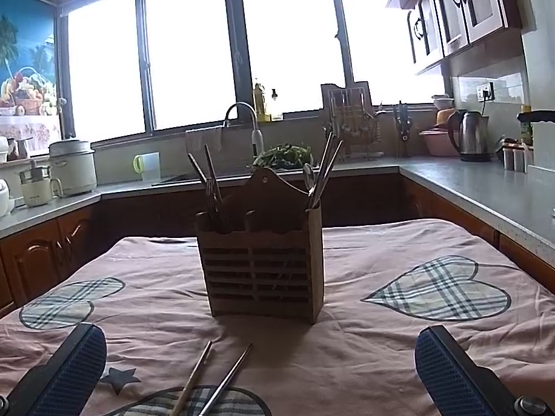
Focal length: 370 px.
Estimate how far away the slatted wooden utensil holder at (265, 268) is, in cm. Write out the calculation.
Physical size ≈ 18.9 cm
Edges: (260, 169), (260, 314)
Apparent size = 314 - 169 = 145 px
Depth = focal length × physical size / apparent size = 370 × 18.9 / 145 = 48.2 cm
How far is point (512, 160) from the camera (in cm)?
106.2
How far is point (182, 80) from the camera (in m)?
2.34
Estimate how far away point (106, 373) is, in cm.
35.0
